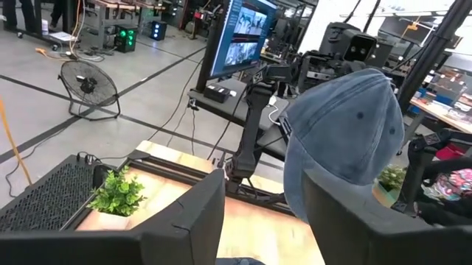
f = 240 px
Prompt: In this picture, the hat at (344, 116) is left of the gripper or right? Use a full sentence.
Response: The side of the gripper that the hat at (344, 116) is on is the right.

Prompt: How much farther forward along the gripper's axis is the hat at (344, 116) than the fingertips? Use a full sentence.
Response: In the pointing direction, the distance still to close between the jaws and the hat at (344, 116) is 21.0 centimetres.

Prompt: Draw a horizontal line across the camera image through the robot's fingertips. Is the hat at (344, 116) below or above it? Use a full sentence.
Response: The hat at (344, 116) appears above the robot's fingertips in the camera image.

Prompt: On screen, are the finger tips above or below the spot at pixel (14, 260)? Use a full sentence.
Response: In the photo, the finger tips are above the spot at pixel (14, 260).

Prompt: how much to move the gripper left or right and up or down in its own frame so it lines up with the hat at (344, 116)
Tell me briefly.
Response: Move 13.1 centimetres right and 3.0 centimetres down.

